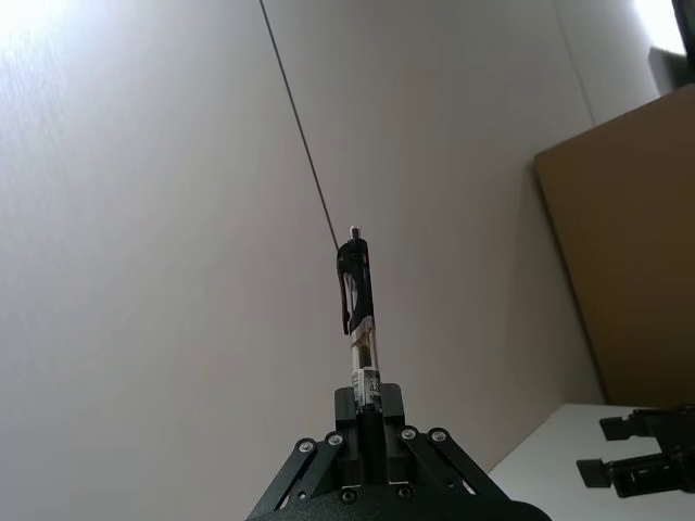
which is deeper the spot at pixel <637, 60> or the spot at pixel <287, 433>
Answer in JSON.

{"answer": "spot at pixel <637, 60>"}

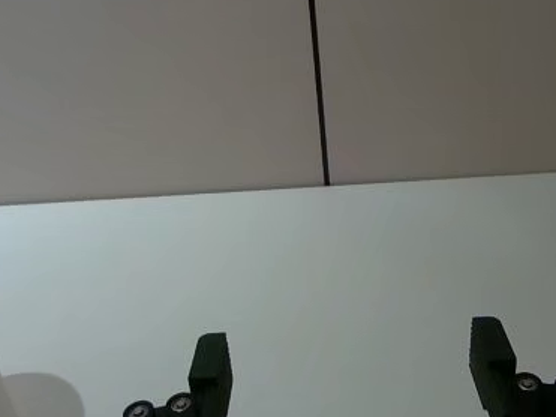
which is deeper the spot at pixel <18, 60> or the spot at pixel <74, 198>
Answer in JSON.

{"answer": "spot at pixel <74, 198>"}

